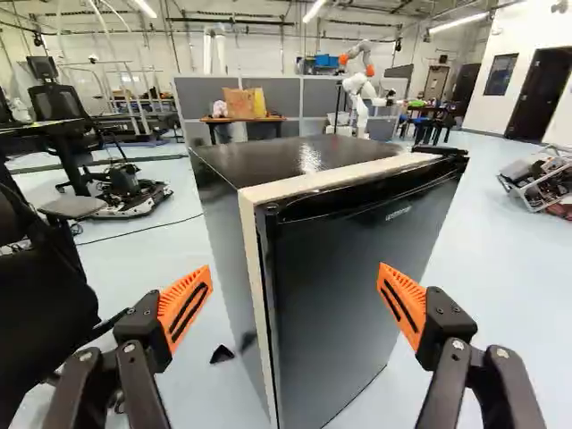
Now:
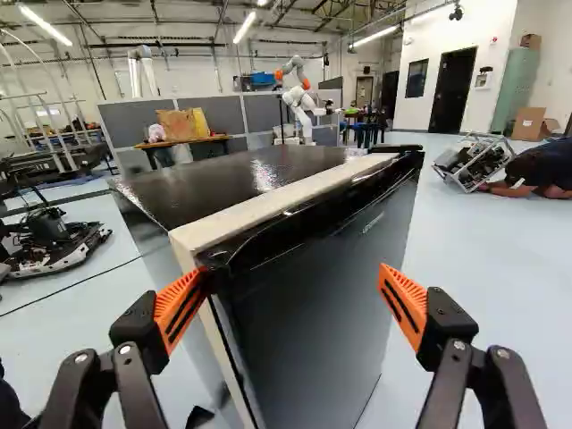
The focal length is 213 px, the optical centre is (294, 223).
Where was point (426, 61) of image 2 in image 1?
[516, 55]
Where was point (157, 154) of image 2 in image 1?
[218, 129]
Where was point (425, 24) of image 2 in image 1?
[521, 14]
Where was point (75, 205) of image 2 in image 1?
[147, 164]
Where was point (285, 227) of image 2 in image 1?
[319, 199]
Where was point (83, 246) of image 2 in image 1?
[150, 200]
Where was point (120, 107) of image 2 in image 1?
[192, 81]
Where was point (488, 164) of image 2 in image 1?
[563, 184]
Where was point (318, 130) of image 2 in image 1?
[374, 121]
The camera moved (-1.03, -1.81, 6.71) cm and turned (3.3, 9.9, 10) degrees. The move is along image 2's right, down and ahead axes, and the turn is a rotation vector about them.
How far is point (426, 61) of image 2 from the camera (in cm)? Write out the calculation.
Match in image 1: (516, 55)
Lens distortion: too large to triangulate
Depth by eye: about 585.4 cm
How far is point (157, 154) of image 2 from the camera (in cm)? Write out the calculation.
Match in image 1: (218, 129)
Lens distortion: small
Without the rotation = (218, 129) rotated by (-3.3, -9.9, -10) degrees = (160, 154)
Parallax in x = 160 - 157 = 3 px, too small to triangulate
Depth by eye: about 277.0 cm
